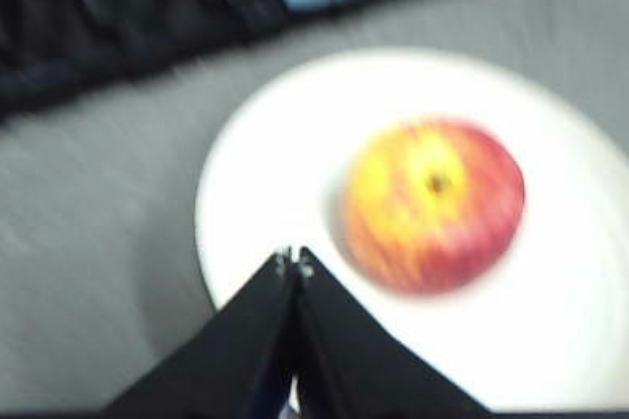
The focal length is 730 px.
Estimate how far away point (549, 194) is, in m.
0.343
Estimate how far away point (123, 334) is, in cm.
29.7
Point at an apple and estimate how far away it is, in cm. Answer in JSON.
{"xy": [433, 202], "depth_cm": 27.6}
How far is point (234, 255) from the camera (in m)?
0.304
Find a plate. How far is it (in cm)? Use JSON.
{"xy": [570, 300], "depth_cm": 31.2}
